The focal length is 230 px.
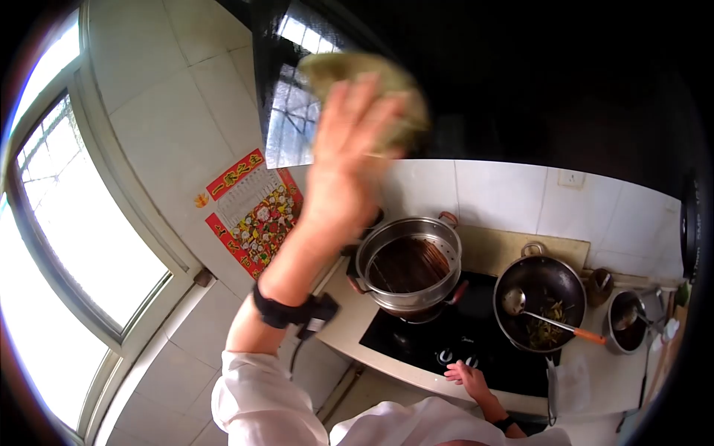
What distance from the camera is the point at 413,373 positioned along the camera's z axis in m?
0.605

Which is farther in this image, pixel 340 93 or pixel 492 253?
pixel 492 253

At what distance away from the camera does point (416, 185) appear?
0.799 meters

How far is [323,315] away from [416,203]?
67.4cm

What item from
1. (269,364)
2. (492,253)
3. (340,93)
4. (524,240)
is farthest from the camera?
(492,253)

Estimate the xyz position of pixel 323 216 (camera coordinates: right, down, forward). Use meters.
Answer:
(-0.023, -0.008, 0.201)

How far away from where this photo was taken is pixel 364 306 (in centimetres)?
84.5

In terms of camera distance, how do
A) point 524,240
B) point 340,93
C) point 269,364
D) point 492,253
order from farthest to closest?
1. point 492,253
2. point 524,240
3. point 269,364
4. point 340,93

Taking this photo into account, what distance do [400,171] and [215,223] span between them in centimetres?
65.9

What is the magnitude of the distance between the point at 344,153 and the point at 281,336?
0.237 meters

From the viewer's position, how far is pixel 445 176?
70.0 cm

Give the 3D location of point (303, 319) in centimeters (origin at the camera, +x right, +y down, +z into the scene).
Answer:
(-5.5, 11.1, 25.0)

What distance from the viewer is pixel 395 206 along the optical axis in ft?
2.933

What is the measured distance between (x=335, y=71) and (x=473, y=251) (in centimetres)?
82.2

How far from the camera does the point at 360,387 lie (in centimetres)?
119.2

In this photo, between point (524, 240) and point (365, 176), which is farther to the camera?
point (365, 176)

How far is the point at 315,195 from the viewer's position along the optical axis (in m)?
0.212

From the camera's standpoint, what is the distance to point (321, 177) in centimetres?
20.4

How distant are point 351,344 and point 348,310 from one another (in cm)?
14.6

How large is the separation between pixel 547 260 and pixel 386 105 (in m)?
0.772

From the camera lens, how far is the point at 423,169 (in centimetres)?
74.5

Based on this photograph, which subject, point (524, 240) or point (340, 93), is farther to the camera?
point (524, 240)

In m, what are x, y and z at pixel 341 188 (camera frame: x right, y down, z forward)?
(-0.007, -0.031, 0.188)
